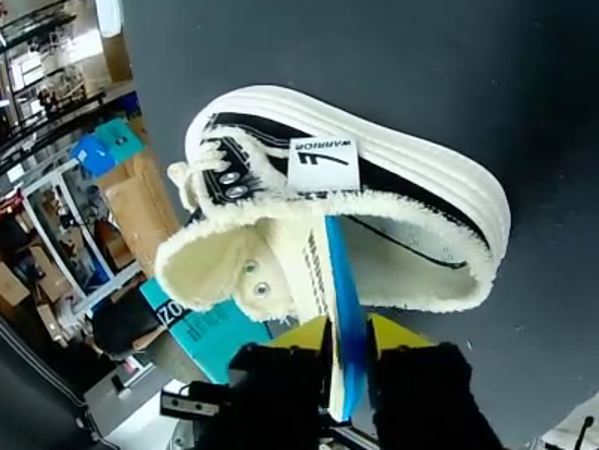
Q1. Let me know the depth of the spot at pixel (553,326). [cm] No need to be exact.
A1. 15cm

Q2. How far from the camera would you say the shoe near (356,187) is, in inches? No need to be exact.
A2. 6in

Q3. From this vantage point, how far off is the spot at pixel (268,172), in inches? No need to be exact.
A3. 6in

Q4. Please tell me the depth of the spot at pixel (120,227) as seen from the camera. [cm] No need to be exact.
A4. 85cm

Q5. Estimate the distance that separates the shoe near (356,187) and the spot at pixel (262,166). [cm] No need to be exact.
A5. 5cm

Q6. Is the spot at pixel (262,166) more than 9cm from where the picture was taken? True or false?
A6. true

